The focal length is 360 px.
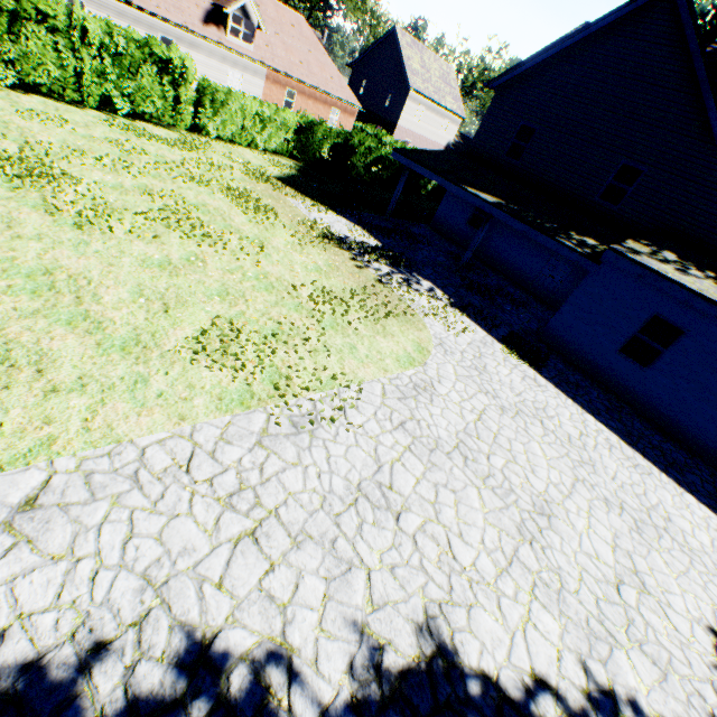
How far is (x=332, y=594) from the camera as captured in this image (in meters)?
3.81

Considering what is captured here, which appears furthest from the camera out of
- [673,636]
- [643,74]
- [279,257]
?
[643,74]

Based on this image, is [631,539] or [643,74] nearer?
[631,539]

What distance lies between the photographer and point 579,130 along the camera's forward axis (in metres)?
15.2

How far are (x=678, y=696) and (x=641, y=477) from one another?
14.9 ft

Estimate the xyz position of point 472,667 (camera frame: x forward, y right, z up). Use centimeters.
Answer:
(377, 120, -325)

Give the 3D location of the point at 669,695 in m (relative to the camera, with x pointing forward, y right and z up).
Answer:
(4.33, 3.75, -4.06)

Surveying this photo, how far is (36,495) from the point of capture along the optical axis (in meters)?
3.52

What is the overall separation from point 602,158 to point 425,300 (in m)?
10.8

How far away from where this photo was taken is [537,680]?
3.91 metres

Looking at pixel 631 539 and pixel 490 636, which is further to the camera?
pixel 631 539

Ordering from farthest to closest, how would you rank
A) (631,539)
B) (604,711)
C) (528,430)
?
(528,430), (631,539), (604,711)

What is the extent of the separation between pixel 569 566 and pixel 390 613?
10.2 ft

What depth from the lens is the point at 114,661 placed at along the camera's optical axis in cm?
285

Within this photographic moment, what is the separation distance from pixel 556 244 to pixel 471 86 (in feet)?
205

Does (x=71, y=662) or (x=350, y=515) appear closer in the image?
(x=71, y=662)

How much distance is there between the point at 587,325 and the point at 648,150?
808 cm

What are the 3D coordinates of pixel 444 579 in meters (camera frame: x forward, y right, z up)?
(4.40, 1.05, -2.72)

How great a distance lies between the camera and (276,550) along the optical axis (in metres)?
3.94

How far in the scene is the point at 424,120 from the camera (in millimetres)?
41500

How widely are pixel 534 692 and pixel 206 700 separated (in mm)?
3324

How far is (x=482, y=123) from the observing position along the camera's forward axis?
18172 millimetres

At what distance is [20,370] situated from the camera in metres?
4.47
